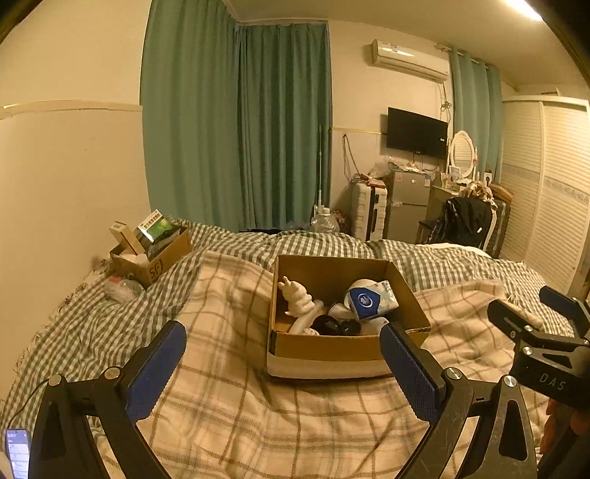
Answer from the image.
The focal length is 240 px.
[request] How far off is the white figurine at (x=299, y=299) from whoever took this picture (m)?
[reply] Roughly 0.396 m.
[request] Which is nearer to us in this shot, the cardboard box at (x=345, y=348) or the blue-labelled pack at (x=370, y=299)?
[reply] The cardboard box.
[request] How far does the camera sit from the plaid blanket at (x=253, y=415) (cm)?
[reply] Roughly 23.0 cm.
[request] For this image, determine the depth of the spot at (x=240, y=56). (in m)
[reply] Roughly 1.869 m.
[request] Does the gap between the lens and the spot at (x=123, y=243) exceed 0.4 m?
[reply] Yep.
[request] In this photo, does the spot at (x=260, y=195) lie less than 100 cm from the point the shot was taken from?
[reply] Nope.
